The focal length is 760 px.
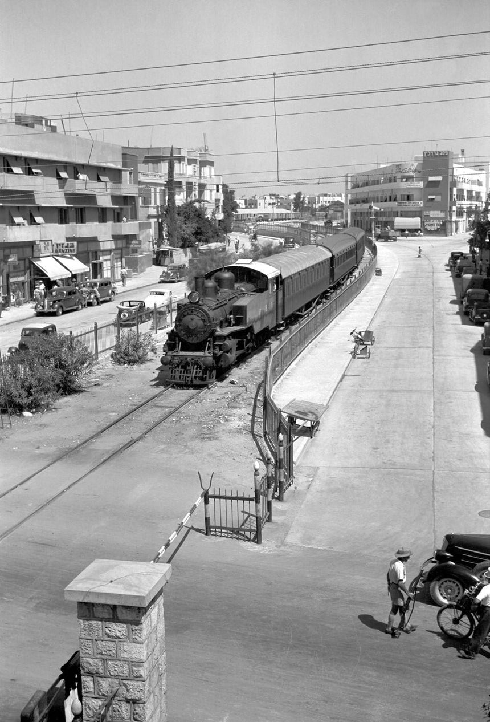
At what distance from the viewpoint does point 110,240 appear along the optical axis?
6131 cm

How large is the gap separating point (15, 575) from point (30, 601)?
3.37 ft

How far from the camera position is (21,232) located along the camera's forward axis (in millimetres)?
47938

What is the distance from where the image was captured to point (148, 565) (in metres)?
6.21

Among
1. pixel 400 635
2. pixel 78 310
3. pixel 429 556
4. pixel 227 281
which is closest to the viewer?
pixel 400 635

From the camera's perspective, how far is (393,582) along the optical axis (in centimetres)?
1029

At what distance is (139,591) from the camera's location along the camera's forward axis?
19.0 feet

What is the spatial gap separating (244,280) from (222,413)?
8.95 m

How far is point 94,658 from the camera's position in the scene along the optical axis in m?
6.05

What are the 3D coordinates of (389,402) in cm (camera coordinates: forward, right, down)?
(2298, 435, 124)

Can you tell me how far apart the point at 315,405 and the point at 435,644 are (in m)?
10.4

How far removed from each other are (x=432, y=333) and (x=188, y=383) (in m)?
15.1

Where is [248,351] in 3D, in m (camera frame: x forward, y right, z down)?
(28.36, 0.14, -0.35)

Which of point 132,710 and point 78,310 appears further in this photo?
point 78,310

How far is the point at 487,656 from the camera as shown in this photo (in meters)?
9.61

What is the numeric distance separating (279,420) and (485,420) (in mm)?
6952

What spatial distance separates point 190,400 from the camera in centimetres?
2286

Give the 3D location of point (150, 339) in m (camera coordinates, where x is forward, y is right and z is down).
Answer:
(30.14, -3.75, -0.87)

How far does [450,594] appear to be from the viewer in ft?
36.0

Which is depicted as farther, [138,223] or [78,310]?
[138,223]

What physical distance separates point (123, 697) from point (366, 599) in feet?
18.9

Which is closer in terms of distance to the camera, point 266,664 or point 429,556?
point 266,664

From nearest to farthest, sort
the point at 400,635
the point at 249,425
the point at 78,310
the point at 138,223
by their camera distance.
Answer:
1. the point at 400,635
2. the point at 249,425
3. the point at 78,310
4. the point at 138,223
